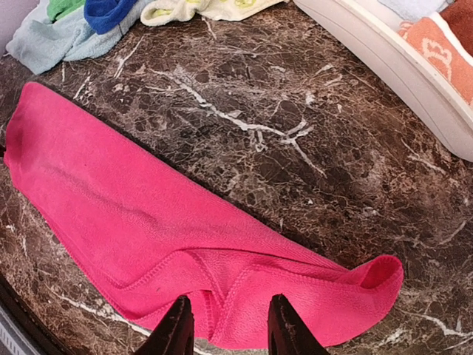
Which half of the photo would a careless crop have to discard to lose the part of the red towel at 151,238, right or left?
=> left
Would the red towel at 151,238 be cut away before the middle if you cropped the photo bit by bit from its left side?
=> yes
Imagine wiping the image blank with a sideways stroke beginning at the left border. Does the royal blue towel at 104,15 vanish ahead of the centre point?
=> yes
